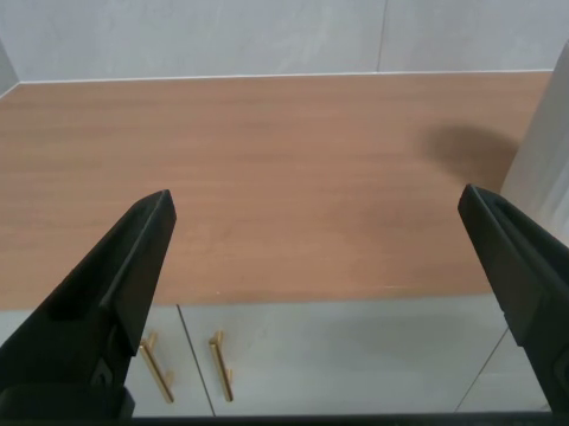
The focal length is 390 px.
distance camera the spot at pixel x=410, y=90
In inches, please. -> 29.6 in
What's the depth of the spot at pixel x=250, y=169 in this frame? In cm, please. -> 54.4 cm
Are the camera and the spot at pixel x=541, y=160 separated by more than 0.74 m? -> no
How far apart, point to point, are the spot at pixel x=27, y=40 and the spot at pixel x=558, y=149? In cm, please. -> 90.9 cm
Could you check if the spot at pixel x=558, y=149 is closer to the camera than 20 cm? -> no
